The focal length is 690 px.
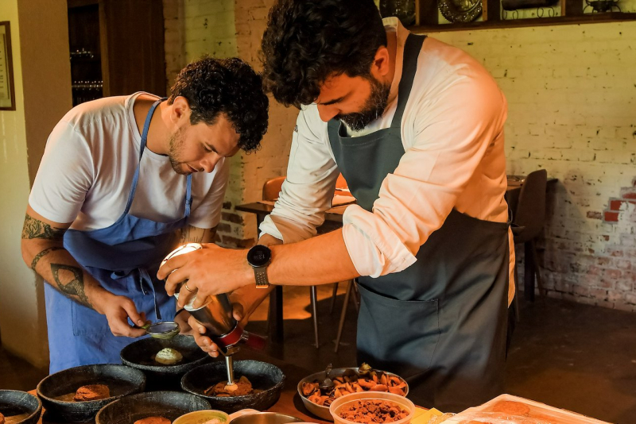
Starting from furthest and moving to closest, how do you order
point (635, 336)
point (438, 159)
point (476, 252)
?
point (635, 336) → point (476, 252) → point (438, 159)

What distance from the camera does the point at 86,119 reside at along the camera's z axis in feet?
6.31

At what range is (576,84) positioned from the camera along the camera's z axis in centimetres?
473

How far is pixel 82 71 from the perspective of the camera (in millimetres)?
5250

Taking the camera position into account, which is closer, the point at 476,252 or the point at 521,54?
the point at 476,252

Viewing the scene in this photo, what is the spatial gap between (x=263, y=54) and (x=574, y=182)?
392cm

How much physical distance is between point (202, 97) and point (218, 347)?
0.65 meters

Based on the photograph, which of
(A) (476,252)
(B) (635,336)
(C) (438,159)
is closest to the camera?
(C) (438,159)

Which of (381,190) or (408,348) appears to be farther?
(408,348)

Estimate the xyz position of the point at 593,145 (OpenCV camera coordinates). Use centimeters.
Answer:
(188, -45, 473)

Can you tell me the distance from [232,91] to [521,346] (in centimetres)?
296

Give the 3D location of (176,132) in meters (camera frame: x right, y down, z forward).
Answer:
(-0.39, -0.22, 1.92)

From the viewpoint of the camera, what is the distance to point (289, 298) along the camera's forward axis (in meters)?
5.10

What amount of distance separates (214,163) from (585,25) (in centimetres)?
357

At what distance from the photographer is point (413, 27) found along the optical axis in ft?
17.5

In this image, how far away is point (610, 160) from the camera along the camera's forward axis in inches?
184

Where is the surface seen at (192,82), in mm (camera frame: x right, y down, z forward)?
(-330, -341, 1832)

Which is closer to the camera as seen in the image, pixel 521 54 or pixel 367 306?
pixel 367 306

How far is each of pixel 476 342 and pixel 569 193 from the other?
3496mm

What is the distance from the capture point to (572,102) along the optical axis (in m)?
4.77

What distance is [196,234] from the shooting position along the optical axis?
2.22 metres

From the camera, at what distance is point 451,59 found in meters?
1.54

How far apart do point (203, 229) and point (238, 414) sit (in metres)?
0.88
